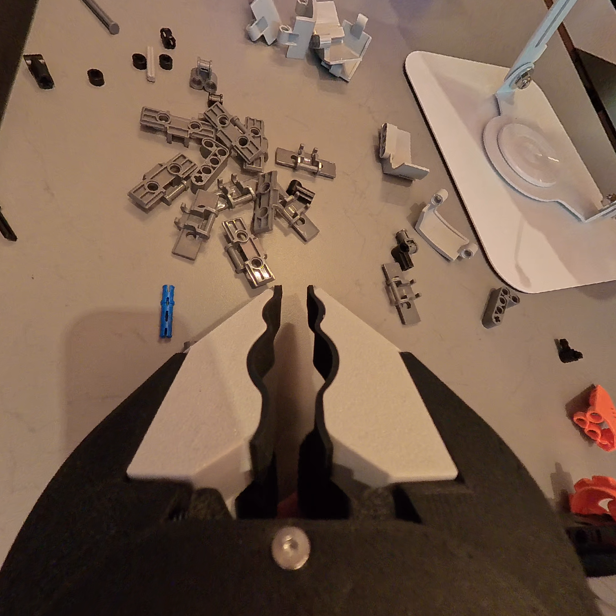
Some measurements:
Given 200 millimetres, is the grey table at pixel <30, 396> nearer the camera than that? Answer: yes
Is the blue pin at pixel <166, 311> farther from the camera than the surface at <614, 429>? Answer: no
Which lies at a shorter distance from the camera: the surface at <424, 179> or the surface at <486, 39>? Answer: the surface at <424, 179>
How far is the surface at <84, 434> from me, looking through this camera in mm? A rough figure will do. Answer: 119 millimetres
40 millimetres — is the surface at <341, 470> closer than that to the camera? Answer: no
Quick one: depth of the surface at <317, 497> in mm? A rough figure will do. Answer: 138 millimetres
